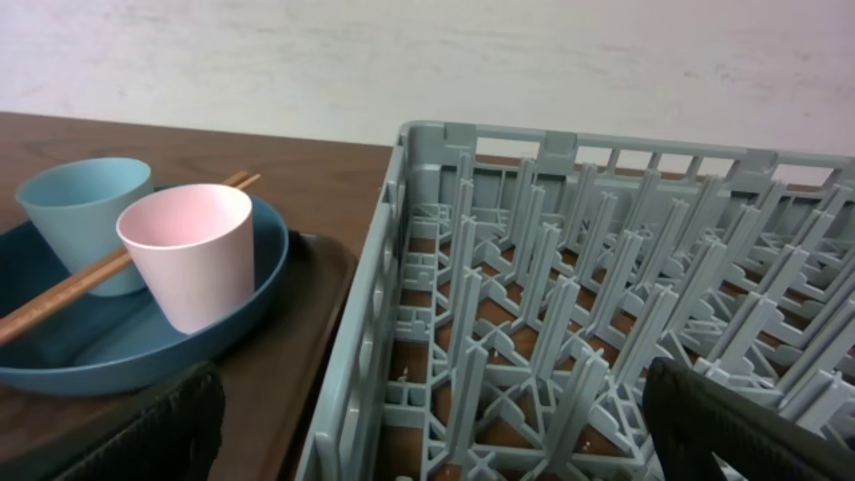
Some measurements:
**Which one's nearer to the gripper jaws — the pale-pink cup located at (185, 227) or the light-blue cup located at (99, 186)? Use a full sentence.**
Given the pale-pink cup located at (185, 227) and the light-blue cup located at (99, 186), the closer one to the gripper is the pale-pink cup.

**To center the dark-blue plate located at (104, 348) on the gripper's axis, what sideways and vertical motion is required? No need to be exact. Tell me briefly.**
Go 21 centimetres left and 11 centimetres down.

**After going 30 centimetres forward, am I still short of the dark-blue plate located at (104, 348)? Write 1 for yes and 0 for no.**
0

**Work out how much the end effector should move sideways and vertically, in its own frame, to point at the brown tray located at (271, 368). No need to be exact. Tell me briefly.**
You'd move 10 centimetres left and 12 centimetres down.

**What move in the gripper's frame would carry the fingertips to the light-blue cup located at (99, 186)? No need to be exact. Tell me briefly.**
Move 24 centimetres left, 3 centimetres down and 23 centimetres forward.

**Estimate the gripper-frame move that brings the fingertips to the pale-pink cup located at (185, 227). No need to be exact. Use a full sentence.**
Move the gripper 17 centimetres left, 5 centimetres down and 20 centimetres forward.

